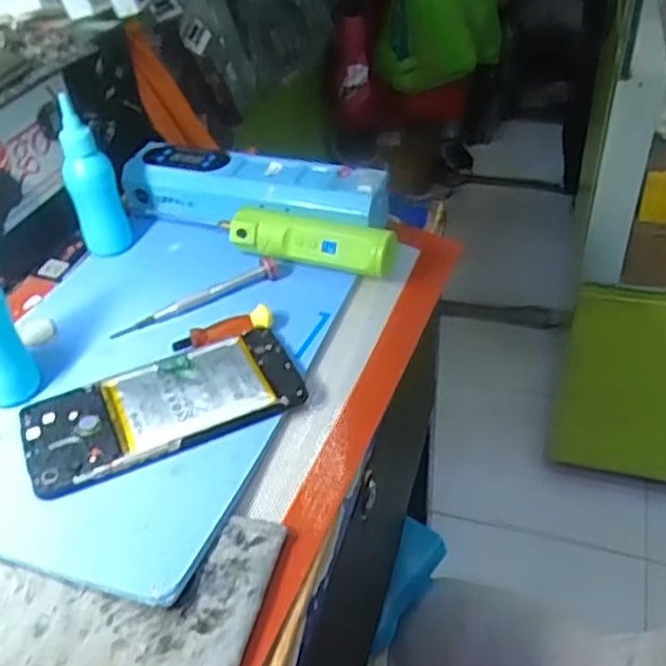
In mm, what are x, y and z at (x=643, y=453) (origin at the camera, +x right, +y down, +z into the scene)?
(527, 205, 1213)

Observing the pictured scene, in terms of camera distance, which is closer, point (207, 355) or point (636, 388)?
point (207, 355)

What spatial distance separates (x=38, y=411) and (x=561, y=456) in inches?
40.02

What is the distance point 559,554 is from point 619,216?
1.960ft

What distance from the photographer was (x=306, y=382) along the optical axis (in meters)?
0.442

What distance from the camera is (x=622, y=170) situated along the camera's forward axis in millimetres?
984

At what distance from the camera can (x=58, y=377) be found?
455 mm

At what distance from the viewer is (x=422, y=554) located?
2.008 ft

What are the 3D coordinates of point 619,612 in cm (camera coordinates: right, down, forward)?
(48.6, 47.4, 120.8)

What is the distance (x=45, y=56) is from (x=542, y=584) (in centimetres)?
112.8

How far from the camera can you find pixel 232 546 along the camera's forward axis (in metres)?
0.354

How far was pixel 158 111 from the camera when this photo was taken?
0.800 m

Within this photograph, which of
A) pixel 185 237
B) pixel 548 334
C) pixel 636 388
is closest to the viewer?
pixel 185 237

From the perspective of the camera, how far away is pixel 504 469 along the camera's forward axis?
4.533ft

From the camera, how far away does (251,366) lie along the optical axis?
44.1 centimetres

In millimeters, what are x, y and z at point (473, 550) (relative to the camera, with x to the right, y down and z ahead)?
(250, 390, 1275)

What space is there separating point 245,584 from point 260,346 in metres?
0.159

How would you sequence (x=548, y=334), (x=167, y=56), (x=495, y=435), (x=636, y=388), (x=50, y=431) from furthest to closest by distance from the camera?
(x=548, y=334)
(x=495, y=435)
(x=636, y=388)
(x=167, y=56)
(x=50, y=431)

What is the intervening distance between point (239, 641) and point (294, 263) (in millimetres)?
279

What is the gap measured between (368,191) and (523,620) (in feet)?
1.172

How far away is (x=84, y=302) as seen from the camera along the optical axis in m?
0.523

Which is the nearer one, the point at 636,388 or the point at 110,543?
the point at 110,543

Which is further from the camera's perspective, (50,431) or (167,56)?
(167,56)
